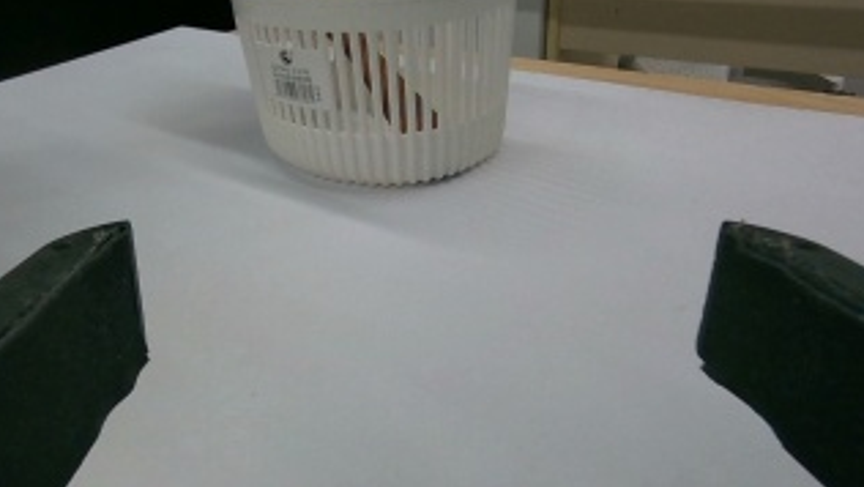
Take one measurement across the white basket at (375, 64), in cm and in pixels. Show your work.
Actual size ≈ 14.9 cm
Edges: (257, 114), (513, 3)
Apparent size = √((513 − 257)² + (114 − 3)²) = 279 px
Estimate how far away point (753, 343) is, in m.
0.084
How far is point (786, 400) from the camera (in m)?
0.080
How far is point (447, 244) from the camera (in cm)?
26.4
